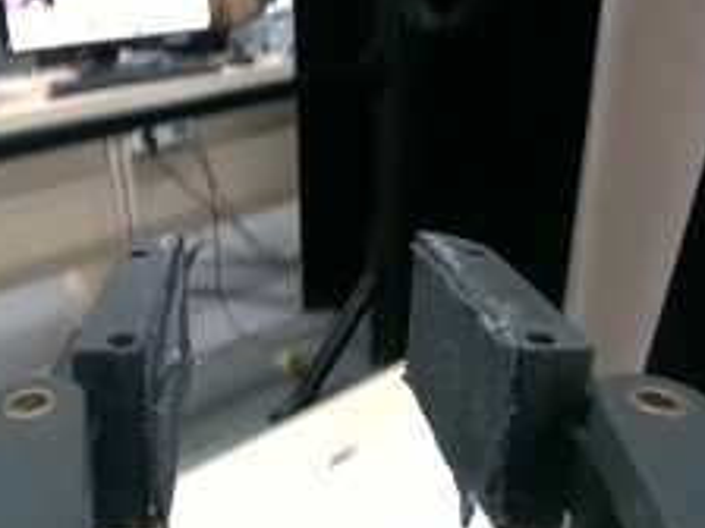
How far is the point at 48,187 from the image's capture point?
1461mm

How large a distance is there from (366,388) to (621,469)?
0.590 metres

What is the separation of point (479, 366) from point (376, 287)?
1.505 meters

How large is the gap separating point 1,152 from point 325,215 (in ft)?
2.562

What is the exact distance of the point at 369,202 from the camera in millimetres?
1553

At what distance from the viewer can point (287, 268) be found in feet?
7.253

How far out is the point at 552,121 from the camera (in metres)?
1.293

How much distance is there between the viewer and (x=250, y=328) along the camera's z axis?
76.43 inches

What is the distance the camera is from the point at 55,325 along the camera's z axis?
1951 mm

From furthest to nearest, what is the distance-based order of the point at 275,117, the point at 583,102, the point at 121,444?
the point at 275,117 > the point at 583,102 > the point at 121,444

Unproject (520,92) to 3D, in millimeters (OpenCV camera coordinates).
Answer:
(306, -320, 1318)

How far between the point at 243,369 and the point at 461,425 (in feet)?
5.601

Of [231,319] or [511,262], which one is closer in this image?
[511,262]

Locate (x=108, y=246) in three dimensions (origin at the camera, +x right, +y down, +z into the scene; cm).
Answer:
(-60.2, -4.2, 161.8)

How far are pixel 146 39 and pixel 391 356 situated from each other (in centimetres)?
106.2

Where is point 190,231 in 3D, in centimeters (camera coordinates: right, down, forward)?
(-42.7, -8.7, 175.5)

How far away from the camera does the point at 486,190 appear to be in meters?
1.428

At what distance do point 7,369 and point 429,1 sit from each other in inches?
54.82

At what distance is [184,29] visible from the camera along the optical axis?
5.971 ft

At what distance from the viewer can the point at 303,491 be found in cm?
50.2

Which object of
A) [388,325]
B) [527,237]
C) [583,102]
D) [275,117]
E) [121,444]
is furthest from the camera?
[275,117]

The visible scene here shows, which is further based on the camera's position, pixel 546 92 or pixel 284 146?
pixel 284 146

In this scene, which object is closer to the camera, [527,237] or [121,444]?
[121,444]
